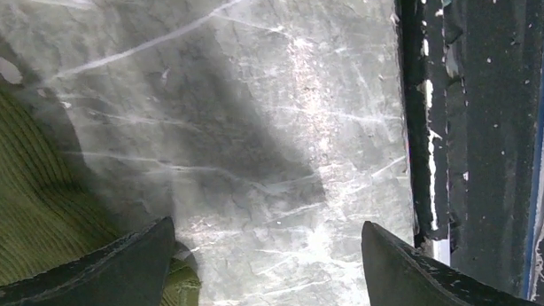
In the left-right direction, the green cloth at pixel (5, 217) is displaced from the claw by 8.6 centimeters left.
